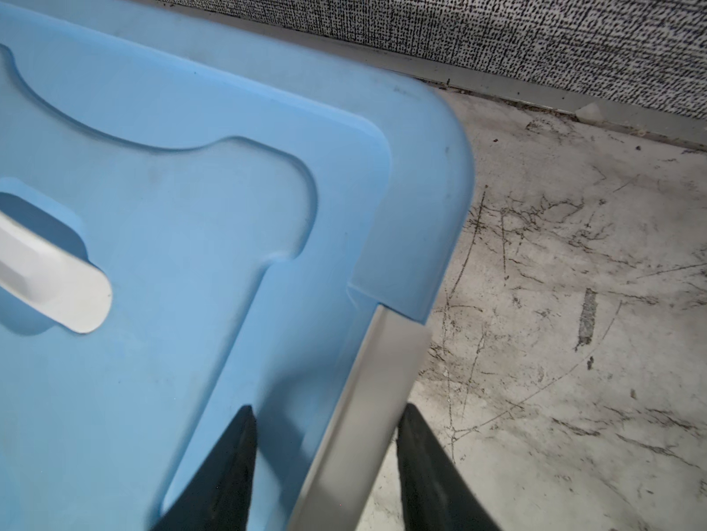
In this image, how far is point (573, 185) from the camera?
26.9 centimetres

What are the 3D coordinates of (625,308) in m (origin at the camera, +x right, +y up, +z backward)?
(0.204, -0.030, -0.253)

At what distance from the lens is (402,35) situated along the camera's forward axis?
0.307 m

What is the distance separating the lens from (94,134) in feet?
0.401

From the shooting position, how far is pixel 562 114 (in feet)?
0.938

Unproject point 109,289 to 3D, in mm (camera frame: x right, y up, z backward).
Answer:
(-98, -9, -109)

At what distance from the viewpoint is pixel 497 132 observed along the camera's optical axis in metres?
0.282

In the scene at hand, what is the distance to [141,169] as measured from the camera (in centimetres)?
11.6

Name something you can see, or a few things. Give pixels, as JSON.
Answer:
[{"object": "grey latch", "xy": [381, 368]}]

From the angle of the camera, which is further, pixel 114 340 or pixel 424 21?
pixel 424 21

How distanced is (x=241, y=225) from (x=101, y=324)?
6.9 centimetres

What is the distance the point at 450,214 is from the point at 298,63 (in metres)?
0.075

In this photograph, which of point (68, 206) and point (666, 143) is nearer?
point (68, 206)

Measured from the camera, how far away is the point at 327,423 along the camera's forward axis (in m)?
0.086

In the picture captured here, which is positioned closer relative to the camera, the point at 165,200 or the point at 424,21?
the point at 165,200

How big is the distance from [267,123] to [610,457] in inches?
12.10

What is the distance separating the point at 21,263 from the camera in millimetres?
113

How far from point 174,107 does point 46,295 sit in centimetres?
9.2
